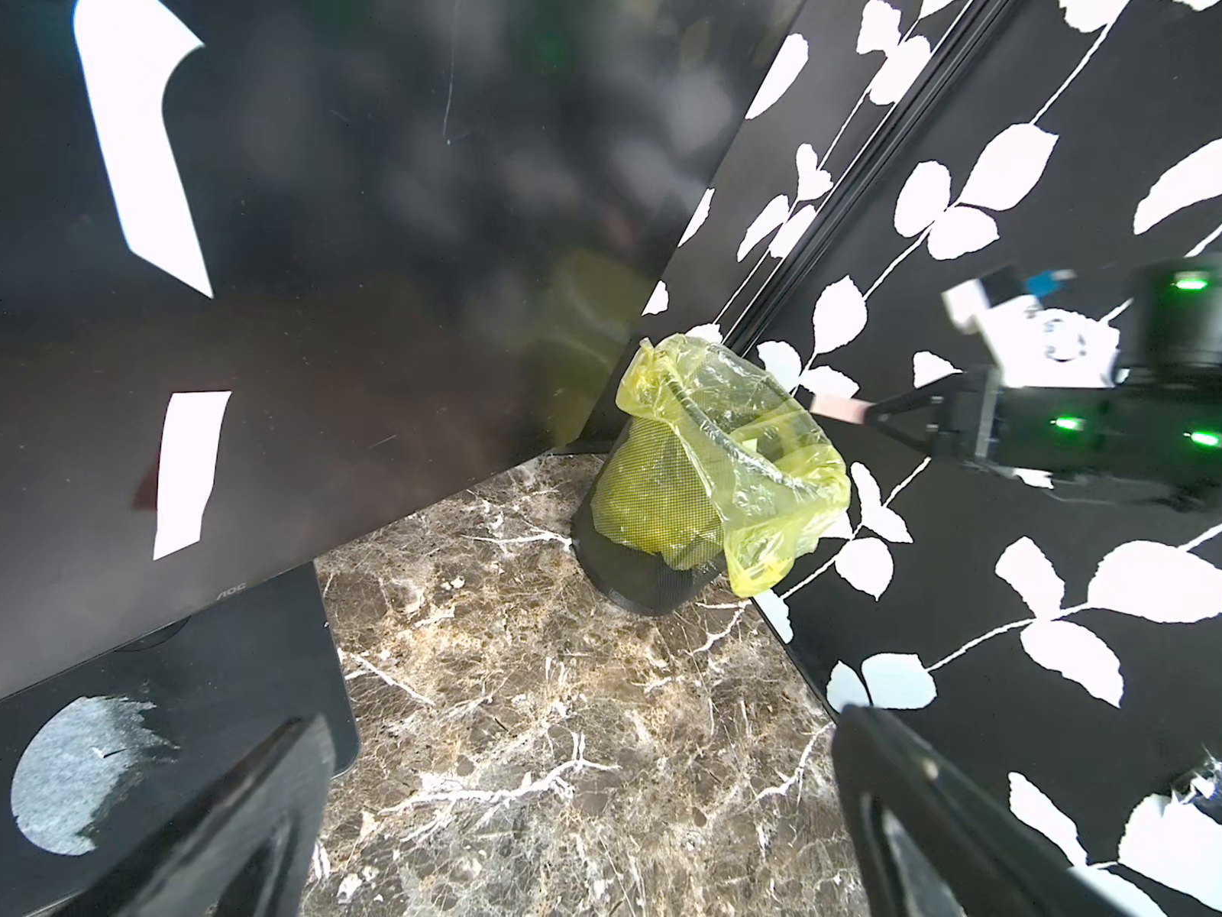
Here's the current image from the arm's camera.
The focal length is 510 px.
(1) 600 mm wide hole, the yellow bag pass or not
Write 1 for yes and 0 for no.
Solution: 1
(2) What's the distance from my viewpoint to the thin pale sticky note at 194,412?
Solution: 197 mm.
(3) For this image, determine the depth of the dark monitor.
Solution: 188 mm.
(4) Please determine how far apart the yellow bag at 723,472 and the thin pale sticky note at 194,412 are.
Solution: 421 mm.
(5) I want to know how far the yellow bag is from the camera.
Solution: 498 mm.
